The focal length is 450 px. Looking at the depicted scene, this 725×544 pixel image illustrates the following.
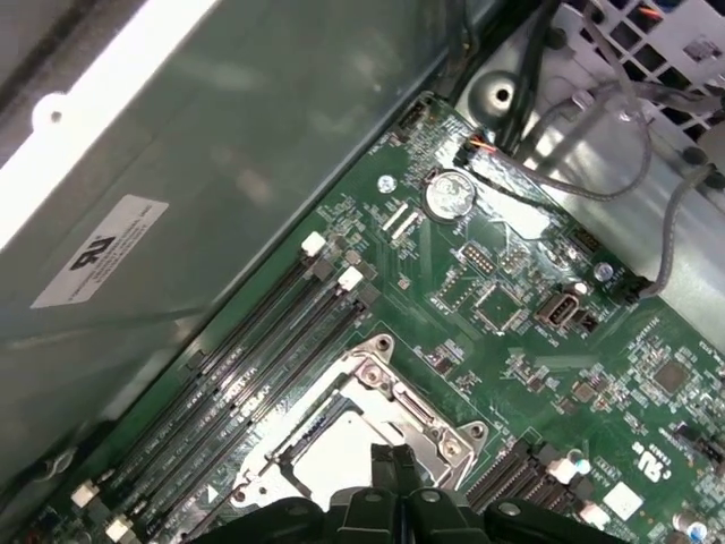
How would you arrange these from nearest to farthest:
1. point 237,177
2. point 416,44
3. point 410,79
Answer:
point 237,177 < point 416,44 < point 410,79

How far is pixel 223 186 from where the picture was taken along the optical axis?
115 millimetres

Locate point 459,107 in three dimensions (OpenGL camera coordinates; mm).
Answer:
(45, 80, -210)

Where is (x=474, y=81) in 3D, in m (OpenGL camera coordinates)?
(0.052, 0.092, -0.209)

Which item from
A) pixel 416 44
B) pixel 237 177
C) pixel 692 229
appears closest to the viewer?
pixel 237 177

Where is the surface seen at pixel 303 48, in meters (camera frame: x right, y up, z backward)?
(-0.013, 0.049, -0.095)

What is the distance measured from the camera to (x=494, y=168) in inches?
7.61

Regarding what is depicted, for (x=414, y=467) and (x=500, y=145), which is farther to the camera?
(x=500, y=145)

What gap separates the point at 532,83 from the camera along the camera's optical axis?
20.4cm

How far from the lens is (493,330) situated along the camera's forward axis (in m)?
0.19

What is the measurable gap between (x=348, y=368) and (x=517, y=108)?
0.14m

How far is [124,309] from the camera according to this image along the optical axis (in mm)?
123

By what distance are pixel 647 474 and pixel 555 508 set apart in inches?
1.69

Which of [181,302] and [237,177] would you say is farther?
[181,302]

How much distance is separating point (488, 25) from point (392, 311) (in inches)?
5.41

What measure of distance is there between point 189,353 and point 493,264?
0.458ft

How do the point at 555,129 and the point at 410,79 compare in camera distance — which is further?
the point at 555,129

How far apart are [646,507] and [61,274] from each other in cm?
23.2

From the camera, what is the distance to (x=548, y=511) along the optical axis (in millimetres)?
100

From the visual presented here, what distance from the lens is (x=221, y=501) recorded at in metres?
0.20

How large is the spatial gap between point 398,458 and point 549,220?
119 millimetres

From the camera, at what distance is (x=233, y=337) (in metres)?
0.20

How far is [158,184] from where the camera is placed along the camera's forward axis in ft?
0.29
